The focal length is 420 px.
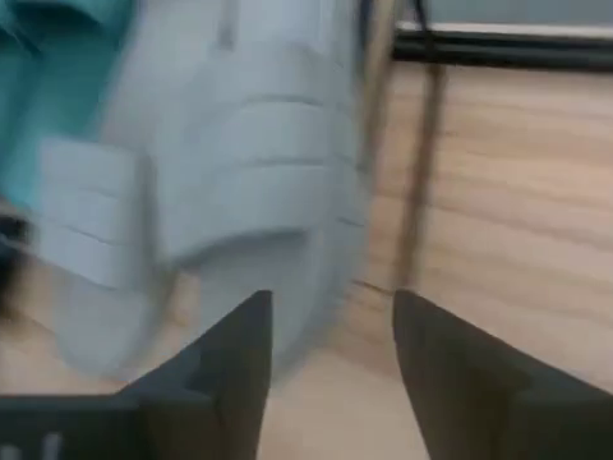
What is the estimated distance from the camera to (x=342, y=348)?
355mm

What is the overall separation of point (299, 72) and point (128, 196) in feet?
0.372

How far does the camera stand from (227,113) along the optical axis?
6.16 inches

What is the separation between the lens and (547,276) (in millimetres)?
306

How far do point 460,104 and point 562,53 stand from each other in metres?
0.082

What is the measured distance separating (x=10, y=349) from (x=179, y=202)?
0.510 meters

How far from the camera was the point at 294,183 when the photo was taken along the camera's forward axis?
0.150 metres

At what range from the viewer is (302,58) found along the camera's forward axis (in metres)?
0.157

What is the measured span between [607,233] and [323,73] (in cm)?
25.7

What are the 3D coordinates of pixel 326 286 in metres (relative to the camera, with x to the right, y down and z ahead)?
(0.007, 0.020, 0.148)

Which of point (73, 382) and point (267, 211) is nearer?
point (267, 211)

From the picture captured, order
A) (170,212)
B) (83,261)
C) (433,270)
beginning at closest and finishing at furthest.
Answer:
1. (170,212)
2. (83,261)
3. (433,270)

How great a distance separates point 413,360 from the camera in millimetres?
92

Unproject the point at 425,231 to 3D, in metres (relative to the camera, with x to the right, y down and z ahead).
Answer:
(0.100, 0.002, 0.350)

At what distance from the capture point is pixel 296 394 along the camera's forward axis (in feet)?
1.189

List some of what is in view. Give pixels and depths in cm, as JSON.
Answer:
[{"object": "tilted slide", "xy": [240, 168], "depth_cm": 15.4}]

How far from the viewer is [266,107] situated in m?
0.153

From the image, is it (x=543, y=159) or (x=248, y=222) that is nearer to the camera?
(x=248, y=222)
